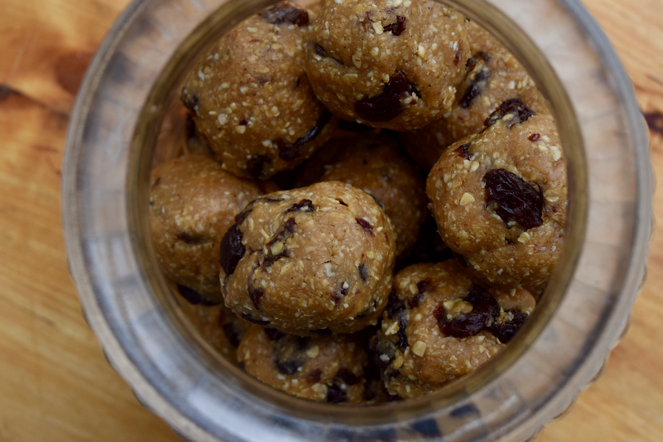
From where the picture was taken, the oat and raisin ball located at column 505, row 197 is about 17.9 centimetres away.
Measured from the camera, the spot at pixel column 7, row 335 sits behind the spot at pixel column 602, row 284 by 7.8 centimetres.
The distance from the camera to the spot at pixel column 534, row 169 is 17.7 centimetres.
The actual distance between the raisin located at column 386, row 100 and the oat and raisin ball located at column 505, row 197 is close to 3.3 centimetres.
The camera sees the raisin located at column 386, row 100 at a depth of 18.1 centimetres.
The distance between the camera and the spot at pixel column 584, row 169 comes out to 16.7 centimetres.
